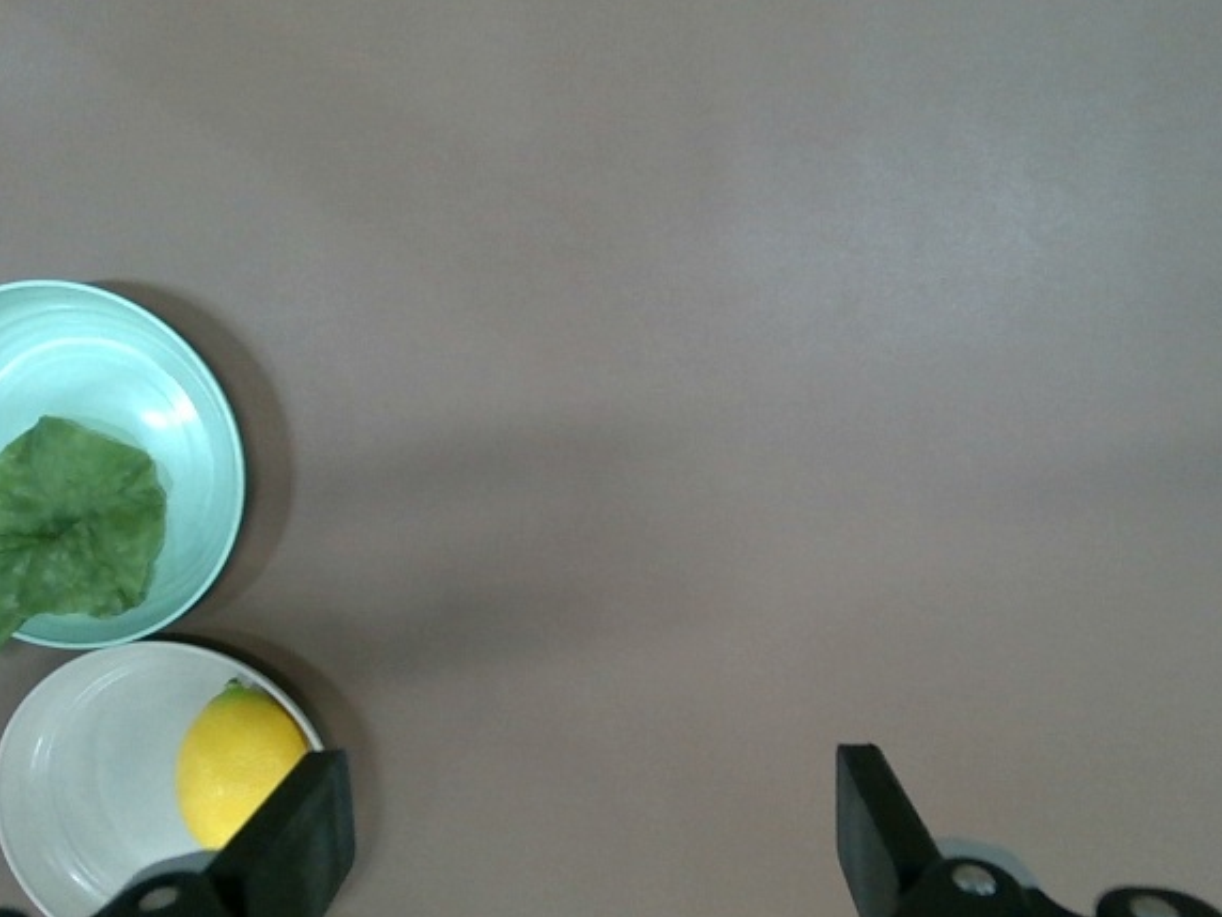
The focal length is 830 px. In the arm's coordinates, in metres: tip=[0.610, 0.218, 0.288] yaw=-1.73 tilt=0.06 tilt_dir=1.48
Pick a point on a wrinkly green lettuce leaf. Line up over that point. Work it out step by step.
Wrinkly green lettuce leaf: pixel (69, 507)
Spot straight below the gripper: (659, 505)
Error right in the picture: about -0.322 m
Error up in the picture: about 0.003 m
Picture right, in the arm's axes = (cos(yaw), sin(yaw)) = (cos(-1.73), sin(-1.73)) = (-0.159, -0.987)
Picture up, in the arm's axes = (-sin(yaw), cos(yaw)) = (0.987, -0.159)
Move = error right * picture right + error up * picture up = -0.322 * (-0.159, -0.987) + 0.003 * (0.987, -0.159) = (0.054, 0.317) m
Goal = tip + move = (0.610, 0.218) + (0.054, 0.317) = (0.664, 0.535) m
Length of the move = sqrt(0.054^2 + 0.317^2) = 0.322 m
Lined up to begin with (within 0.02 m)? 0.322 >= 0.02, so no
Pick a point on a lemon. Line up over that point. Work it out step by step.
Lemon: pixel (244, 742)
Spot straight below the gripper: (659, 505)
Error right in the picture: about -0.211 m
Error up in the picture: about -0.113 m
Picture right, in the arm's axes = (cos(yaw), sin(yaw)) = (cos(-1.73), sin(-1.73)) = (-0.159, -0.987)
Picture up, in the arm's axes = (-sin(yaw), cos(yaw)) = (0.987, -0.159)
Move = error right * picture right + error up * picture up = -0.211 * (-0.159, -0.987) + (-0.113) * (0.987, -0.159) = (-0.078, 0.226) m
Goal = tip + move = (0.610, 0.218) + (-0.078, 0.226) = (0.532, 0.444) m
Length of the move = sqrt((-0.078)^2 + 0.226^2) = 0.239 m
Lined up to begin with (within 0.02 m)? 0.239 >= 0.02, so no
